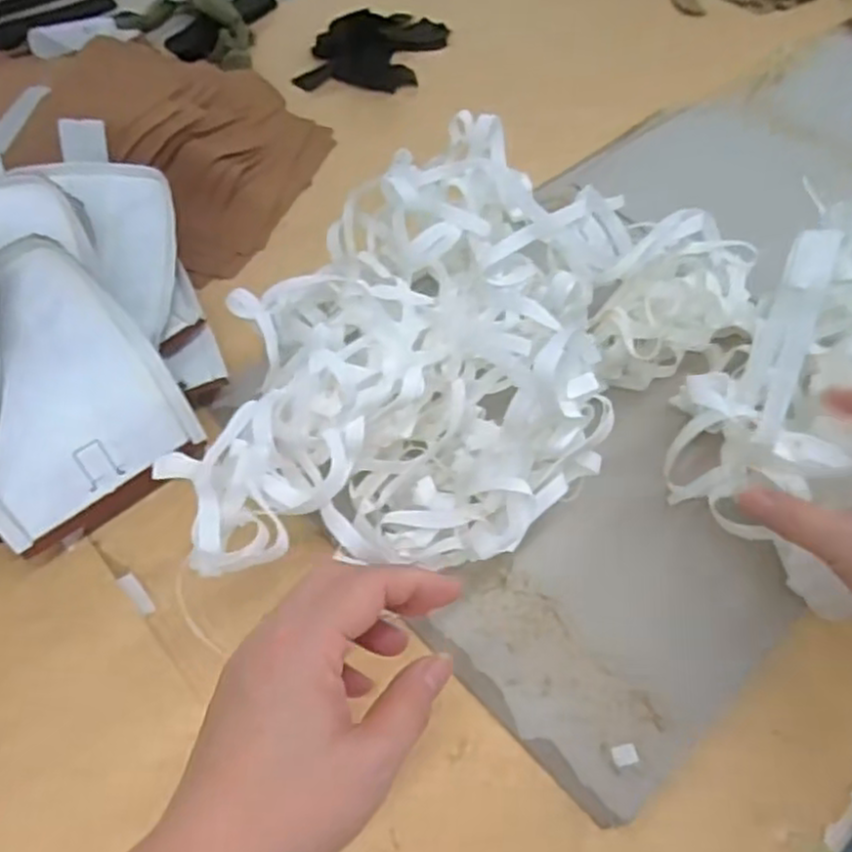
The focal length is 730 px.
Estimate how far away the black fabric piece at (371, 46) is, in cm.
75.3
